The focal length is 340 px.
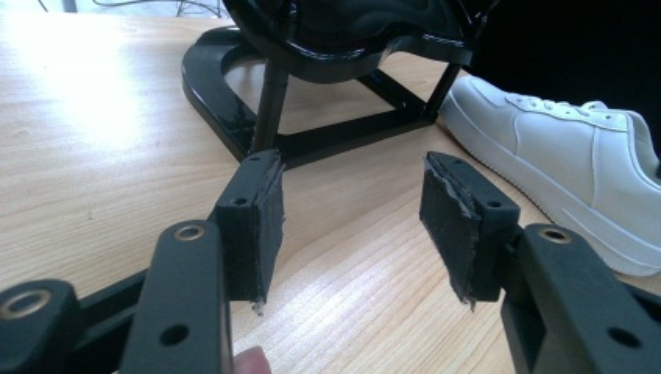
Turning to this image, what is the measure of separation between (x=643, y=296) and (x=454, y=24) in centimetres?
35.1

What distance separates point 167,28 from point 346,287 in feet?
1.221

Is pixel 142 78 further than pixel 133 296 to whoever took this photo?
Yes

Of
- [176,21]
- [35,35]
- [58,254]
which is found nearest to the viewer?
[58,254]

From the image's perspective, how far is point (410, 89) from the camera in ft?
1.586

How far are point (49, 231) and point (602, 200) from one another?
1.391 feet

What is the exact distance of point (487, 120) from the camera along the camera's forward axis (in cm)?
37.5

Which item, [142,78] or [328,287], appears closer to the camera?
[328,287]

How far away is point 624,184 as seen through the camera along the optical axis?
29.4 centimetres

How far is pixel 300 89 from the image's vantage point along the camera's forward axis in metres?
0.384

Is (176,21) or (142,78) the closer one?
(142,78)

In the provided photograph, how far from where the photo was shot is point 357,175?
301mm

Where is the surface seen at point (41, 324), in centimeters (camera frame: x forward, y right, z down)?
(5.2, -4.4, 2.1)

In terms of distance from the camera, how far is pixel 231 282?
8.4cm

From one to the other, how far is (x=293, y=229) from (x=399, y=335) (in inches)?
3.75

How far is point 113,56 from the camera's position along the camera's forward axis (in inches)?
12.70

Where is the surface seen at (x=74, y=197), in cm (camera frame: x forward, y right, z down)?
(20.2, -15.4, 0.7)

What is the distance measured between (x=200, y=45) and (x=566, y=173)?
39.6 cm

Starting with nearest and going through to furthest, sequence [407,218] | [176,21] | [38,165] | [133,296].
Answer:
[133,296]
[38,165]
[407,218]
[176,21]

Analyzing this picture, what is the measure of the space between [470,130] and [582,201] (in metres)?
0.132

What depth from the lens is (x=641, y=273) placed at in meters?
0.308

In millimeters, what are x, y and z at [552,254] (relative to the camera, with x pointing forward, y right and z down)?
(66, 44, 14)

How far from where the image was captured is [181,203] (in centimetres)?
22.3
